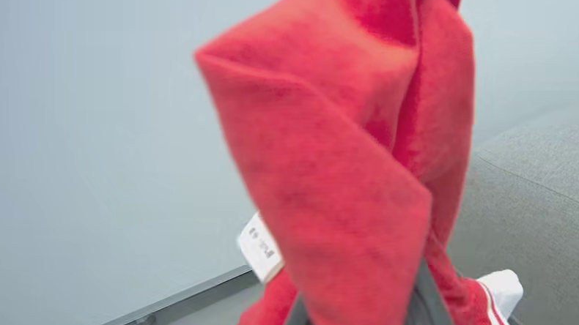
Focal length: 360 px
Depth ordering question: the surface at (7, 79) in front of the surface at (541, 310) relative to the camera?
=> No.
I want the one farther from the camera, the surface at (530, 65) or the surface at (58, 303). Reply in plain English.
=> Out of the surface at (530, 65) and the surface at (58, 303), the one further from the camera is the surface at (530, 65).
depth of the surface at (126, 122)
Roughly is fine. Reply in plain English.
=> The camera is separated from the surface at (126, 122) by 25 inches.
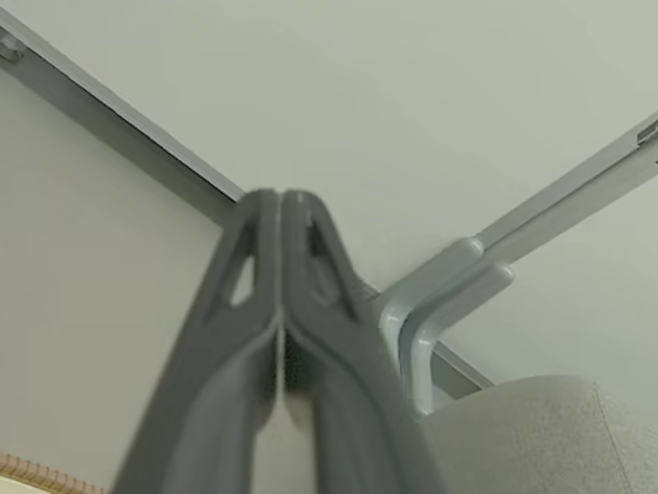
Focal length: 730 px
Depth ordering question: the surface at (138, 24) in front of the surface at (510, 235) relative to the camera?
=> Yes.
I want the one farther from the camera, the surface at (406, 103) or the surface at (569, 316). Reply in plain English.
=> Out of the surface at (406, 103) and the surface at (569, 316), the one further from the camera is the surface at (569, 316).
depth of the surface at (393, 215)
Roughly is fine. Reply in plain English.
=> The camera is separated from the surface at (393, 215) by 38 inches.
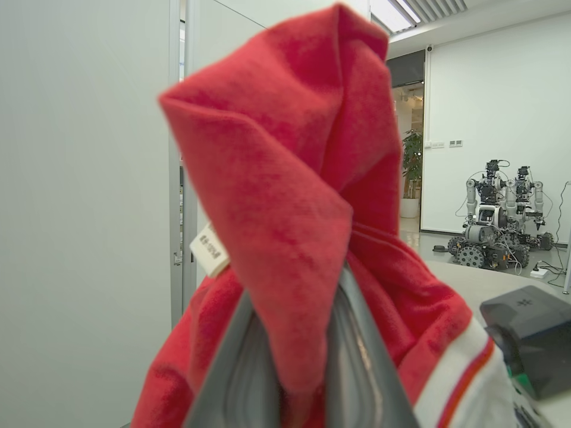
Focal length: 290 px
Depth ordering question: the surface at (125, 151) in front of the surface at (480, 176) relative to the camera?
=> Yes.
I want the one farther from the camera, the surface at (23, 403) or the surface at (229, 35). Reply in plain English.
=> Out of the surface at (23, 403) and the surface at (229, 35), the one further from the camera is the surface at (229, 35).
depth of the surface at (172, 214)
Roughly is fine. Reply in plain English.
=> The camera is separated from the surface at (172, 214) by 32 inches.
